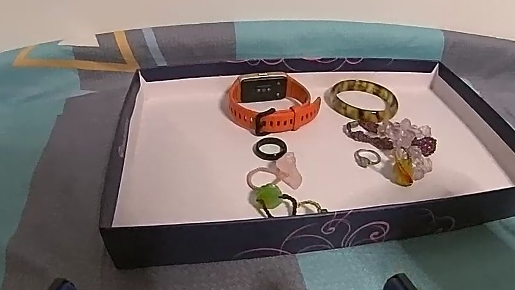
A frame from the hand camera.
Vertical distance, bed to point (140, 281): 0cm
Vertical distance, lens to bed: 16cm
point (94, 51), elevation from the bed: 3cm
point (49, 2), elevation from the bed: 8cm
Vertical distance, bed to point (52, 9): 7cm
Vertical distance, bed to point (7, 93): 0cm
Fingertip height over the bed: 5cm
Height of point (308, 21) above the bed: 4cm
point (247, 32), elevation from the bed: 3cm
